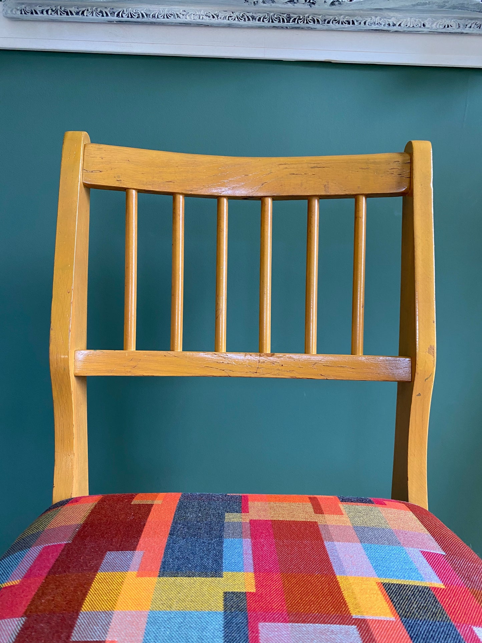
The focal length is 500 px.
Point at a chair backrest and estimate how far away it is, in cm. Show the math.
Pixel: (222, 363)
Edge pixels: (55, 281), (433, 289)
Size in pixels = √((433 - 55)² + (289 - 281)²) = 378 px
Physical size ≈ 40.8 cm
Depth = focal length × physical size / size in pixels = 500 × 40.8 / 378 = 54.0 cm
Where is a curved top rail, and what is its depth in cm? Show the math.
Pixel: (247, 174)
Edge pixels: (85, 169), (409, 179)
Size in pixels = √((409 - 85)² + (179 - 169)²) = 324 px
Physical size ≈ 36.0 cm
Depth = focal length × physical size / size in pixels = 500 × 36.0 / 324 = 55.6 cm
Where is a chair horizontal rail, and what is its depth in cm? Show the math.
Pixel: (244, 366)
Edge pixels: (74, 361), (411, 368)
Size in pixels = √((411 - 74)² + (368 - 361)²) = 337 px
Physical size ≈ 36.2 cm
Depth = focal length × physical size / size in pixels = 500 × 36.2 / 337 = 53.7 cm
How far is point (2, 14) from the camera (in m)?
0.755
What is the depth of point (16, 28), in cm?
75.9
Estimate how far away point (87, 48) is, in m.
0.764
